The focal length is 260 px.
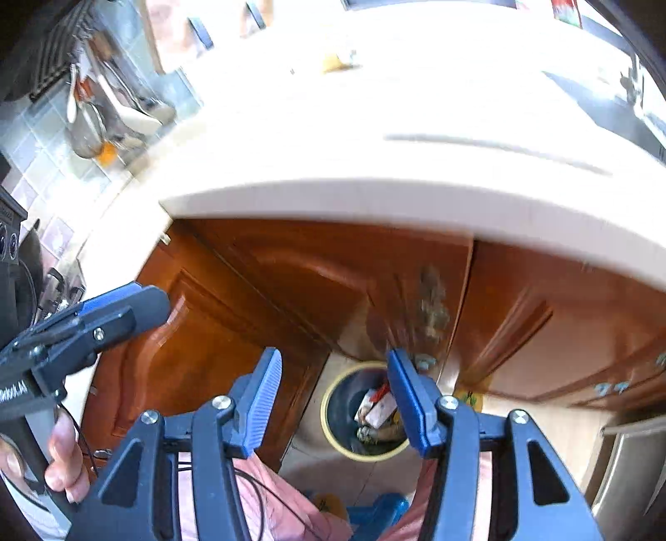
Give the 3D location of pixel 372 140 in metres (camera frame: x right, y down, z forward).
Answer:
(0.024, -0.090, 0.138)

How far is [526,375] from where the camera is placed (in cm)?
33.7

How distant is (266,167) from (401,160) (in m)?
0.098

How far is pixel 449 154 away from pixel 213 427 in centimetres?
15.7

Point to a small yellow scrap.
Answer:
[333, 63]

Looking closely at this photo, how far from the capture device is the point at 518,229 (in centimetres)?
10.5

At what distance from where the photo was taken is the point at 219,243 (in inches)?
13.06

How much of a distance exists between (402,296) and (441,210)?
0.121 m

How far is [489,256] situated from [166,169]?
456 mm

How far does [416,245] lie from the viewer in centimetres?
15.7

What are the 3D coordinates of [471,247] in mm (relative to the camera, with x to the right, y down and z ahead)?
(81, -23, 135)

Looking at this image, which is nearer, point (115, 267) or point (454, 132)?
point (454, 132)

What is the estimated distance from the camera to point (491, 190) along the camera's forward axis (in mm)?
96

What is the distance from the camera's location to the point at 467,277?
165 mm

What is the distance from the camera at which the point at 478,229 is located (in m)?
0.120

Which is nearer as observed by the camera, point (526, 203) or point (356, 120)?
point (526, 203)

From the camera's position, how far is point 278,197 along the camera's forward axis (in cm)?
16.7

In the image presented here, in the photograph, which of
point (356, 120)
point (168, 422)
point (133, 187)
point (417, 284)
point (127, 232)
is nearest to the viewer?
point (168, 422)
